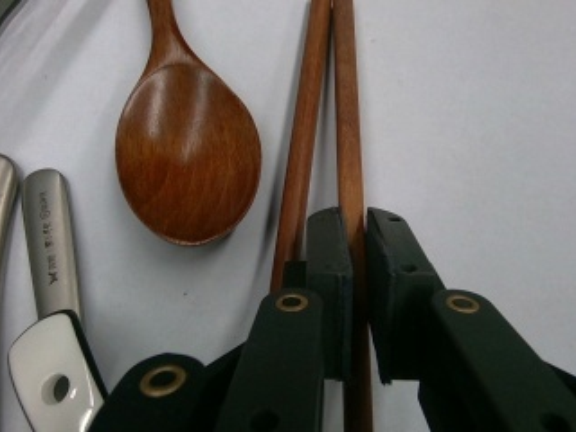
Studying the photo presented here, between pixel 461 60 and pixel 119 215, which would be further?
pixel 461 60

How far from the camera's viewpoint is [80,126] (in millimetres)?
137

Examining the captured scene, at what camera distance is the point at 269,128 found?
0.448 feet

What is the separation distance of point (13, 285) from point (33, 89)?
70 mm

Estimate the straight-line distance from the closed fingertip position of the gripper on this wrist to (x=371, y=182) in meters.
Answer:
0.027

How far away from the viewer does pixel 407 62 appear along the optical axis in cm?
14.8

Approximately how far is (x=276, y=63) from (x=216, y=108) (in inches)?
1.50

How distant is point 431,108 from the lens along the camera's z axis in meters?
0.140

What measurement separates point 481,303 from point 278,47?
122 mm

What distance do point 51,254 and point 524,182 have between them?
5.96 inches

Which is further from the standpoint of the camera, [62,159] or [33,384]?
[62,159]

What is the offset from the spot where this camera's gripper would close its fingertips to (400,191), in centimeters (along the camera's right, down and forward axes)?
(1.9, -1.6, 1.6)

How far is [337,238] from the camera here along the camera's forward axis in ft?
0.283

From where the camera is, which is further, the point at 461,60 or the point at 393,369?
the point at 461,60

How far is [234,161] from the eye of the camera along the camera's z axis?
0.117m

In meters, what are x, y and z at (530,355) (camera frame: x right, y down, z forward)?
(0.034, 0.020, 0.053)

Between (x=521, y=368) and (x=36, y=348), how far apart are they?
0.347ft

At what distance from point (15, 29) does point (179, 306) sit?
123mm

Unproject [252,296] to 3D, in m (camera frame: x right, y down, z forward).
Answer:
(-0.010, 0.023, 0.116)

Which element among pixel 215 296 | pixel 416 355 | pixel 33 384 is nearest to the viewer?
pixel 416 355

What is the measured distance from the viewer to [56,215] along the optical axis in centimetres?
12.1

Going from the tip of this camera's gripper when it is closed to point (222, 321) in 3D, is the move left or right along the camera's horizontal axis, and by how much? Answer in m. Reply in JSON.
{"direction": "left", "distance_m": 0.037}

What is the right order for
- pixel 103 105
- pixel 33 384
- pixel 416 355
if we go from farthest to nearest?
pixel 103 105 > pixel 33 384 > pixel 416 355

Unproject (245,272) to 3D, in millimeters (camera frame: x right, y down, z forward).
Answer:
(-12, 17, 119)

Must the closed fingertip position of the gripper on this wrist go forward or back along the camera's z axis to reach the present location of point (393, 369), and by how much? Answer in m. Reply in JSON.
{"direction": "back", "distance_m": 0.038}

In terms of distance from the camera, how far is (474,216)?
4.91 inches

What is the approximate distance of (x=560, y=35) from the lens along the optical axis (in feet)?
0.505
